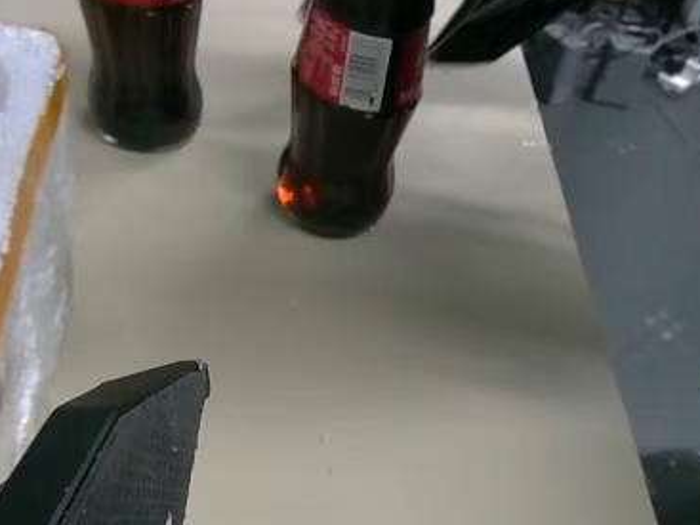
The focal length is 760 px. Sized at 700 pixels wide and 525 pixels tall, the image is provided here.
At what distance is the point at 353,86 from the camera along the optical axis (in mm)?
307

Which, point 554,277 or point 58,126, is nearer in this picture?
point 58,126

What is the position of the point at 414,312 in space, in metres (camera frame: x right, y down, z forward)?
(0.028, 0.022, 0.329)

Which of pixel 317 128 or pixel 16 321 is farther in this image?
pixel 317 128

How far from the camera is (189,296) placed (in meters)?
0.31

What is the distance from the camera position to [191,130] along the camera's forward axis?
0.39 m

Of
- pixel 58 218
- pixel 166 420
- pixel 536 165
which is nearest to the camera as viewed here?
pixel 166 420

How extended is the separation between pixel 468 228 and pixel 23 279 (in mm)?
225

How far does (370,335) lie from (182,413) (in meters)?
0.23

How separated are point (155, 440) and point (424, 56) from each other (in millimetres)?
258

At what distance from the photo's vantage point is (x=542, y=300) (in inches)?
13.74

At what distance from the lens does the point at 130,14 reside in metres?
0.34

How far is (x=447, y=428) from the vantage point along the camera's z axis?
0.929ft

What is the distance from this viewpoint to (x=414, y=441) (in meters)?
0.28

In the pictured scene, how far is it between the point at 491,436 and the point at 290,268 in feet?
0.38

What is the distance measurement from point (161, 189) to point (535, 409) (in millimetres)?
200

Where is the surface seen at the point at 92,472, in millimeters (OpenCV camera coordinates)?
(-23, 19, 67)

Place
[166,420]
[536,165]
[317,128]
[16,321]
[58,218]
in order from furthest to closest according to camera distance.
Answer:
1. [536,165]
2. [317,128]
3. [58,218]
4. [16,321]
5. [166,420]

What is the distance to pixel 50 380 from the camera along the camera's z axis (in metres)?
0.26

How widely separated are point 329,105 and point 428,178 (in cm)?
10.7

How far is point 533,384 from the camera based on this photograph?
0.31 metres

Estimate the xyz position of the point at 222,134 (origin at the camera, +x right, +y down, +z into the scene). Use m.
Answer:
(-0.067, -0.066, 0.407)

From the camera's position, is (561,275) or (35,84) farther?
(561,275)
